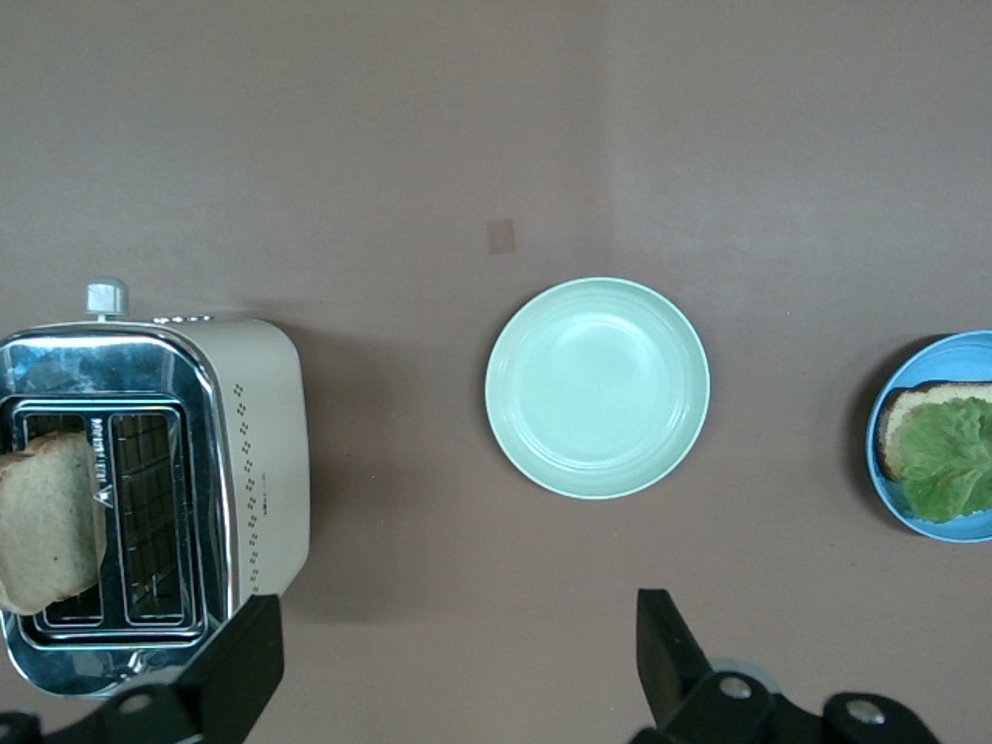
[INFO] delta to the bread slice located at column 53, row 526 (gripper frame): 26.5 cm left, 4.6 cm down, 19.8 cm forward.
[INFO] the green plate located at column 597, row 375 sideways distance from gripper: 9.7 cm right.
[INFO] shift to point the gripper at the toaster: 18.5 cm left, 3.0 cm up.
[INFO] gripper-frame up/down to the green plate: 3.1 cm up.
